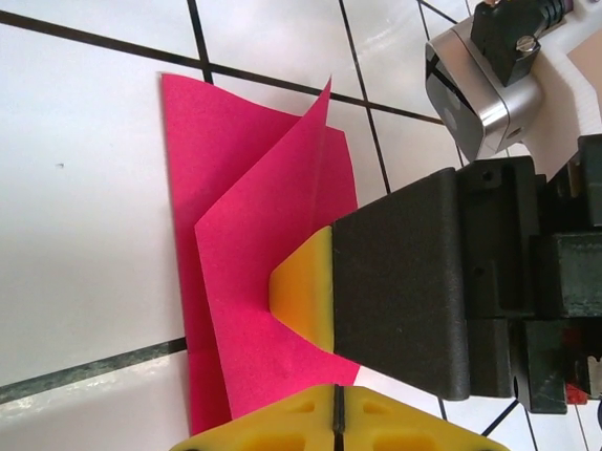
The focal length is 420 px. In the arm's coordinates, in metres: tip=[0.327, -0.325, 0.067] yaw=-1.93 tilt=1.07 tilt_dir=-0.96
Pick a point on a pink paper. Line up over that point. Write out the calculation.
Pink paper: pixel (262, 241)
Where the gripper would land: (212, 404)
Offset right in the image ≈ 0.013 m
Offset up in the image ≈ 0.057 m
Image right, in the arm's axes = (cos(yaw), sin(yaw)) = (cos(-1.93), sin(-1.93)) = (-0.352, -0.936)
Image up, in the arm's axes = (-sin(yaw), cos(yaw)) = (0.936, -0.352)
Move = offset right × image right + offset up × image up = 0.013 × (-0.352, -0.936) + 0.057 × (0.936, -0.352) = (0.049, -0.032) m
New position = tip + move = (0.327, -0.325) + (0.049, -0.032) = (0.376, -0.357) m
Length of the move = √(0.049² + (-0.032)²) = 0.059 m
Lined up already (within 0.02 m)? 0.059 ≥ 0.02, so no
